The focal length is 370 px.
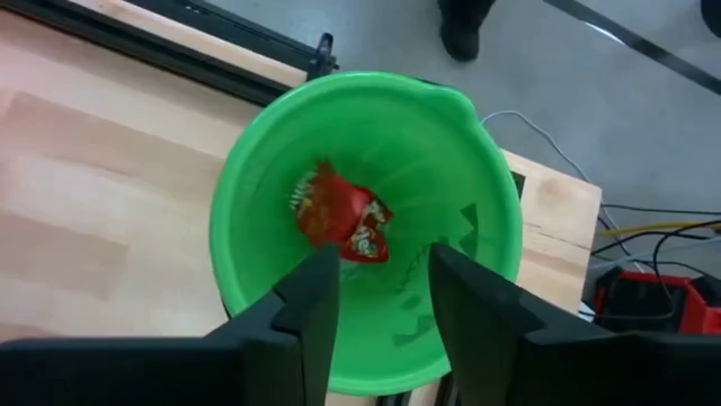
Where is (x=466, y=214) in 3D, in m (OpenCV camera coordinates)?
(0.070, 0.009, 0.237)

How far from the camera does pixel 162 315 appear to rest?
0.281 meters

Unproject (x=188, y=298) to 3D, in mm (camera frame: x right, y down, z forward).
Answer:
(-133, 77, 286)

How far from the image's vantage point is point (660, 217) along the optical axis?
147.8 cm

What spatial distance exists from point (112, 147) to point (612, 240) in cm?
161.0

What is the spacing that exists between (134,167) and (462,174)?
24.7cm

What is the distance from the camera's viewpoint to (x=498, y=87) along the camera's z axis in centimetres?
134.4

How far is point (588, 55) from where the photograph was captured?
57.39 inches

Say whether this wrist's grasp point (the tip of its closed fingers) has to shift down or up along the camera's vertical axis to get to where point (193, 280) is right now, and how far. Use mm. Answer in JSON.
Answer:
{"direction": "down", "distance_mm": 44}

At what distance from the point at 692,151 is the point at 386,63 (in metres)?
1.392

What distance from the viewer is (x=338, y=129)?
0.242 metres

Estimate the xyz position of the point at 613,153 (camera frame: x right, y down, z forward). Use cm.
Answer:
(102.1, -18.6, 144.9)

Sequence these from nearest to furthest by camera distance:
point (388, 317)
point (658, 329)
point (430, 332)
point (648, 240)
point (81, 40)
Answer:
point (430, 332) → point (388, 317) → point (81, 40) → point (658, 329) → point (648, 240)

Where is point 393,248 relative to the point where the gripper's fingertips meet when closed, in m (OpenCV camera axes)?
(0.020, 0.022, 0.203)

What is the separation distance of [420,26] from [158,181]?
4.029ft

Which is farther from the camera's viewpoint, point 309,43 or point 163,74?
point 309,43

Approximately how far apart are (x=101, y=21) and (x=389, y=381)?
1.046ft

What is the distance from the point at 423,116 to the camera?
0.214m

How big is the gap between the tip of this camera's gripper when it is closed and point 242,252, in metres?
0.106

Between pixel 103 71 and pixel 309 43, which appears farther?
pixel 309 43

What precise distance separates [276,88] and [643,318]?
1.361m

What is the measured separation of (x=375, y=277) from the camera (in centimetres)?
30.3

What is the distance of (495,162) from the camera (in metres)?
0.207

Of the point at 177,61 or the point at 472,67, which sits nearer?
the point at 177,61

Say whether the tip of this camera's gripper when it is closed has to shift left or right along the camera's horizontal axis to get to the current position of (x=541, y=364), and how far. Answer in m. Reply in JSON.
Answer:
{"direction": "right", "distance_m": 0.018}

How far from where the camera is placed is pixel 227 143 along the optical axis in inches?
11.89

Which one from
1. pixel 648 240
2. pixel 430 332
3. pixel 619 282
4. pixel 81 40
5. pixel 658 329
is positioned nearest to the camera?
pixel 430 332
